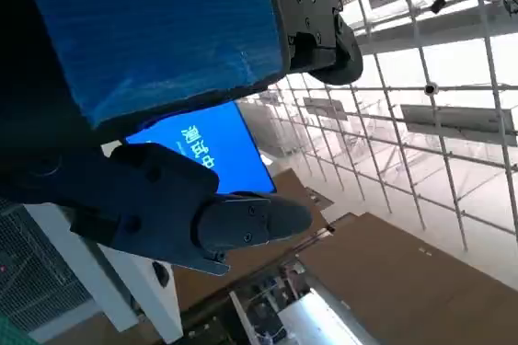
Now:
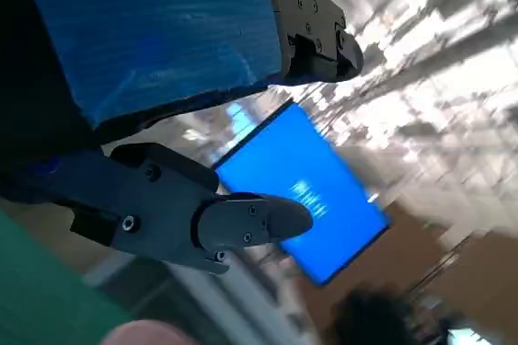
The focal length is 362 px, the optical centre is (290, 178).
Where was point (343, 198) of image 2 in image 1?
[236, 155]
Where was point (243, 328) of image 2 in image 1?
[97, 274]
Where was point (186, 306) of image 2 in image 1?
[35, 241]
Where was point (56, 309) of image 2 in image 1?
out of view
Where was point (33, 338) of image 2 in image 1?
out of view
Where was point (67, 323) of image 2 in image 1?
out of view
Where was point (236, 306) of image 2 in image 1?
[93, 250]
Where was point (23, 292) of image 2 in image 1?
out of view
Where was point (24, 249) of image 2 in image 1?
out of view
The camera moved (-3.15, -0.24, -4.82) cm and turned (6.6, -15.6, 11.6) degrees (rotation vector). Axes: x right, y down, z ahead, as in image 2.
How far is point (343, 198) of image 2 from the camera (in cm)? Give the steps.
Match in image 1: (236, 155)
Lens distortion: small
Without the rotation = (236, 155) rotated by (-6.6, 15.6, -11.6) degrees = (335, 198)
Shift in x = 335 - 343 = -8 px, too small to triangulate
Estimated depth ≈ 119.6 cm
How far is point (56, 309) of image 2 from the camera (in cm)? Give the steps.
Match in image 1: out of view, so can't triangulate
Estimated depth ≈ 35.8 cm
